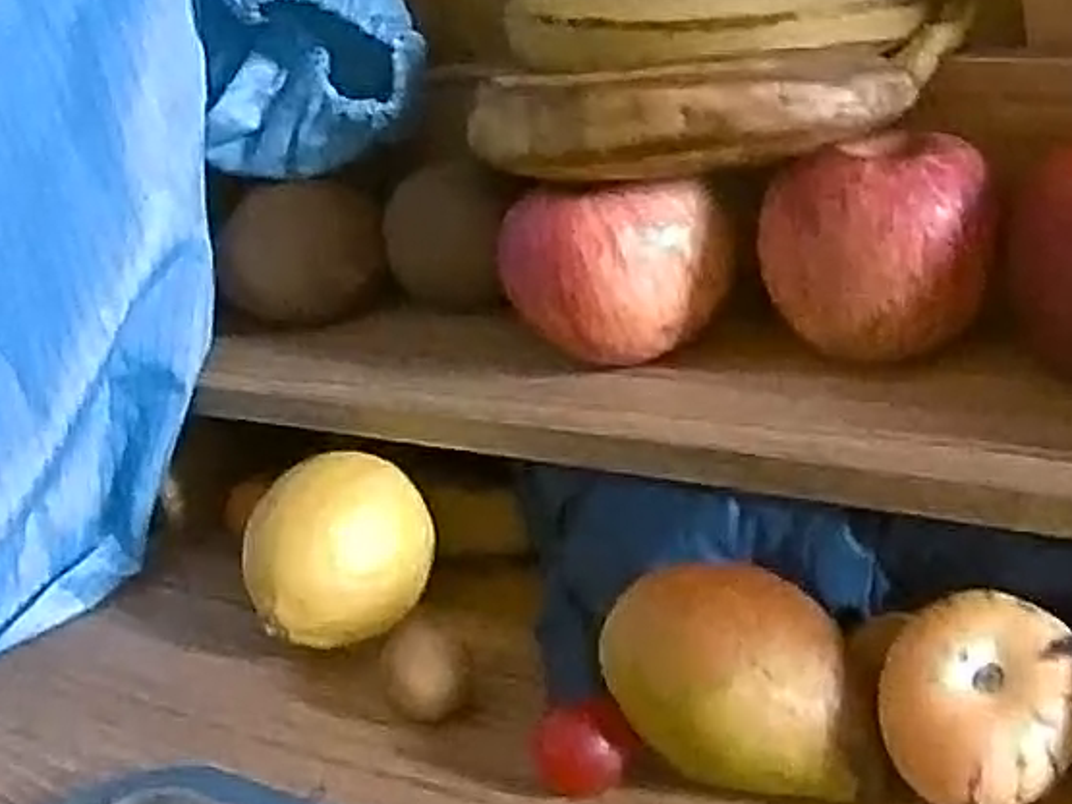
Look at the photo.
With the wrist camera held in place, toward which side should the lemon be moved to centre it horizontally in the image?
Right.
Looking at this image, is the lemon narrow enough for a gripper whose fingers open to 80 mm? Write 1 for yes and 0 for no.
1
